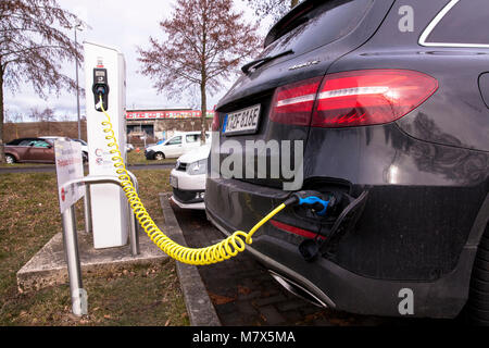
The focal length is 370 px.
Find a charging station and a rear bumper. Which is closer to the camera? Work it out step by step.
Charging station: at (99, 151), depth ≈ 318.2 cm
Rear bumper: at (367, 288), depth ≈ 156.6 cm
Compare the depths: 156.6 < 318.2
Answer: rear bumper
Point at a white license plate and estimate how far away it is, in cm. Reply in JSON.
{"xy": [242, 121], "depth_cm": 225.4}
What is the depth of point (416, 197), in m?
1.539
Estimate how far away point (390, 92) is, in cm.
157.0
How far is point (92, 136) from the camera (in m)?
3.144
